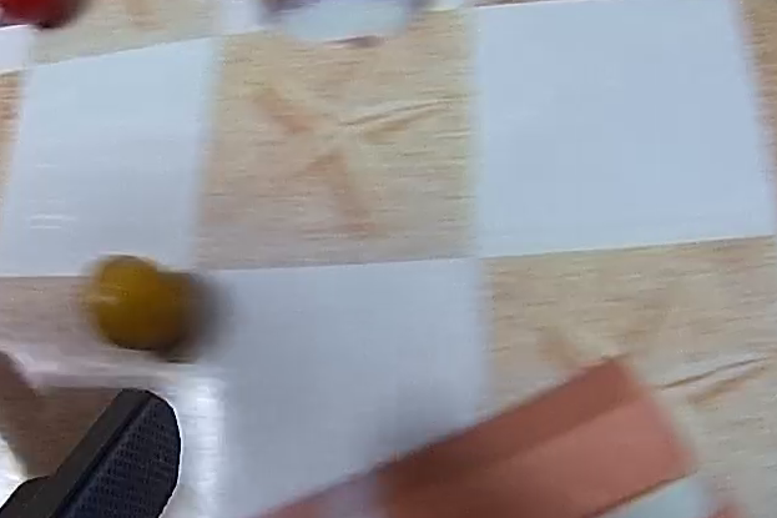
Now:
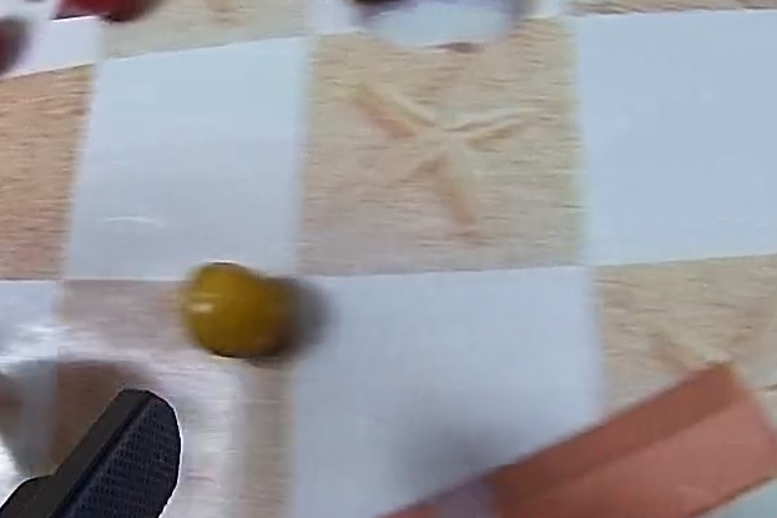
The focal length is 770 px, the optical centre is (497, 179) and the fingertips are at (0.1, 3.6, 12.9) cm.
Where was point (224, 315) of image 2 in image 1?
[126, 307]
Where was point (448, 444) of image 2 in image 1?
[334, 439]
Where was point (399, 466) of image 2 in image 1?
[288, 460]
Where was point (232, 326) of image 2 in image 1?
[133, 319]
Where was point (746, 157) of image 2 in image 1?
[649, 144]
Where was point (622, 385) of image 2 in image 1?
[510, 380]
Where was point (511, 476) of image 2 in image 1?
[397, 473]
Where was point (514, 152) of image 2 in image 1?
[408, 144]
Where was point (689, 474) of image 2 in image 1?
[581, 475]
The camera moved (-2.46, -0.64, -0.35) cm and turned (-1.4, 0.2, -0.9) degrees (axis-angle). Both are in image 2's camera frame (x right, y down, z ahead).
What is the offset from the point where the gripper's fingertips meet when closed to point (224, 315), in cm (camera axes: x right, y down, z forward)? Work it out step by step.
Same point in image 1: (126, 307)
Lens distortion: too large to triangulate
Depth ≈ 15.1 cm
Right of the camera ≈ -5.7 cm
Down from the camera ≈ 2.8 cm
From the fingertips = (right, down, depth) - fingertips = (-5.7, 2.8, 15.1) - (0.1, 3.6, 12.9) = (-5.8, -0.8, 2.2) cm
Would closing now pinch that exact spot? no
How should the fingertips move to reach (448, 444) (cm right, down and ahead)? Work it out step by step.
Same point in image 1: (334, 439)
Lens distortion: significant, but it mostly cancels in the depth
Corrected for the turn = (334, 439) rotated by (1.4, -0.2, 0.9) degrees = (329, 416)
Shift in x = 329 - 448 = -119 px
Pixels from centre = 329 - 497 = -168 px
Depth = (focal length * move right - pixels from centre * move ahead) / shift = (770 * (-2.46) - (-168) * (-0.35)) / (-119) = (-1894.2 - 58.8) / (-119) = -1953 / (-119) = 16.4 cm
Right of the camera ≈ -1.1 cm
Down from the camera ≈ 5.9 cm
From the fingertips = (right, down, depth) - fingertips = (-1.1, 5.9, 16.4) - (0.1, 3.6, 12.9) = (-1.2, 2.3, 3.5) cm
Would closing now pinch that exact spot? no
